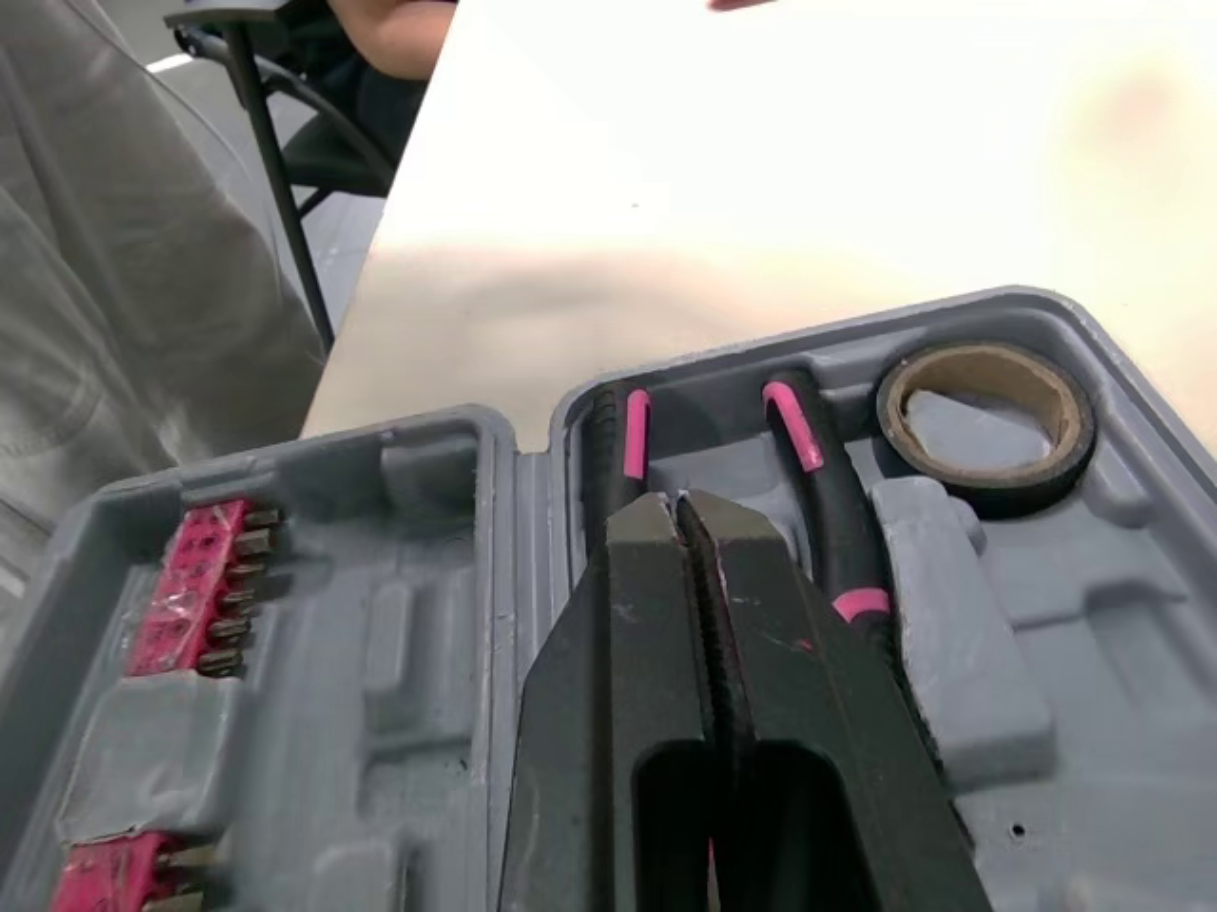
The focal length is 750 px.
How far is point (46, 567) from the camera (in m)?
0.179
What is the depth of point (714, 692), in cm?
6.2
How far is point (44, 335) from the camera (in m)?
0.495
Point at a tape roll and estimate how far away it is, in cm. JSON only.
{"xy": [982, 369], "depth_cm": 16.4}
